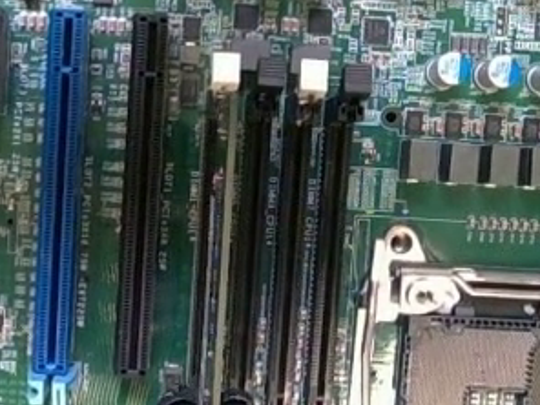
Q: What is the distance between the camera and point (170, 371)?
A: It's roughly 18.6 centimeters from the lens.
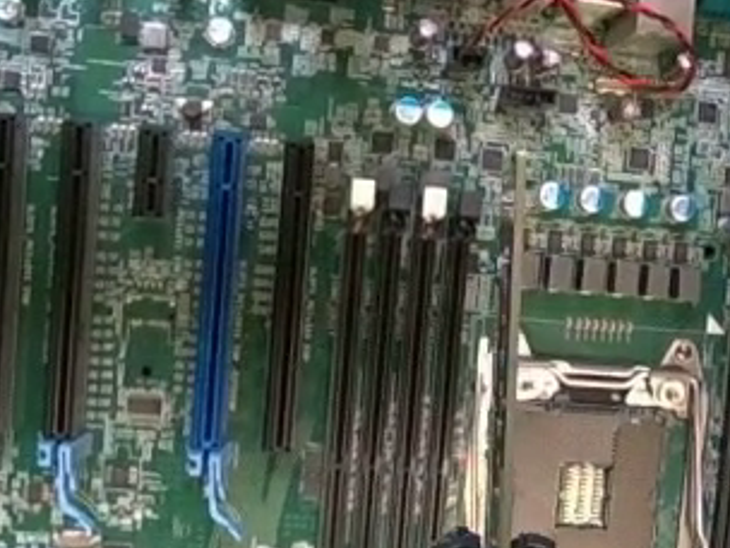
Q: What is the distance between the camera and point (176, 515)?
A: It's roughly 28.0 centimeters from the lens.
